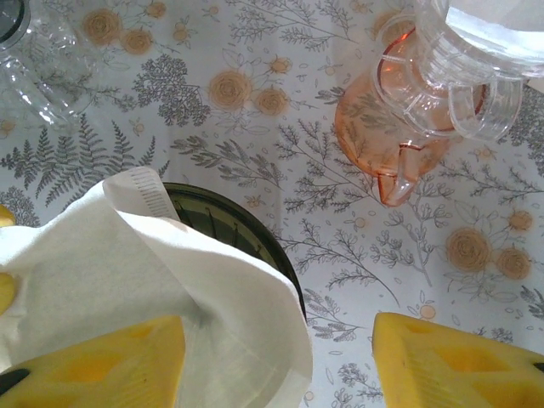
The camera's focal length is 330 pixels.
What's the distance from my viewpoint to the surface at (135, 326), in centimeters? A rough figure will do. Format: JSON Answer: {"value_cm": 8}
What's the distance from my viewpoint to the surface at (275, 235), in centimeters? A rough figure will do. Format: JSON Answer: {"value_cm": 29}
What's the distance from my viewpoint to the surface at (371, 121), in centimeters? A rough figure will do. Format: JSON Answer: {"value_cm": 31}
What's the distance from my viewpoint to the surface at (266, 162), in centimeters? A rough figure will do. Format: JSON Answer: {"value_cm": 30}
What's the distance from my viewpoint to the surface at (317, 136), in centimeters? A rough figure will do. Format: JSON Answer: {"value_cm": 31}
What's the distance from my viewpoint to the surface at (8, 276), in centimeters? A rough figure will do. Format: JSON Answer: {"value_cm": 10}
